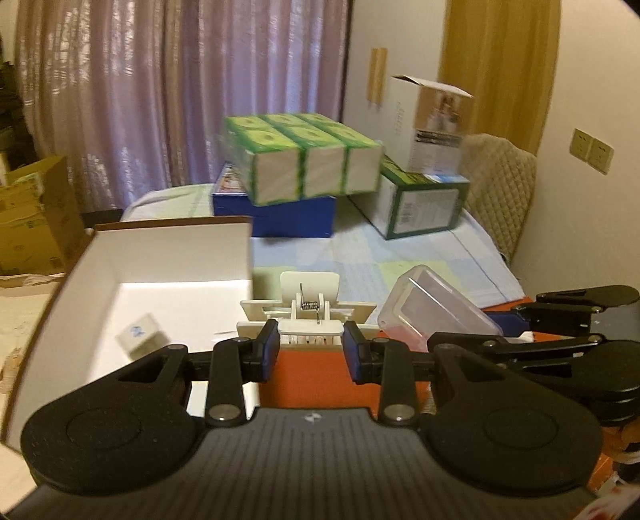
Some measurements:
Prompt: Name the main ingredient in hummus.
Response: Chickpeas

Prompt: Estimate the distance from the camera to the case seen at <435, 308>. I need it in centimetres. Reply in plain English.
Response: The camera is 19.9cm from the case seen at <435, 308>.

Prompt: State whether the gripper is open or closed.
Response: The gripper is open.

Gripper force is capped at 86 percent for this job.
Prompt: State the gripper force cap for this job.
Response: The gripper force cap is 86 percent.

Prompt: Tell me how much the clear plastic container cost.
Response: The photo doesn't show what it cost, so I can't tell.

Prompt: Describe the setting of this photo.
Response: A cluttered table in a curtained room

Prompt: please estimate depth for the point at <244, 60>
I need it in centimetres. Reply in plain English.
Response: Close to 116.7cm.

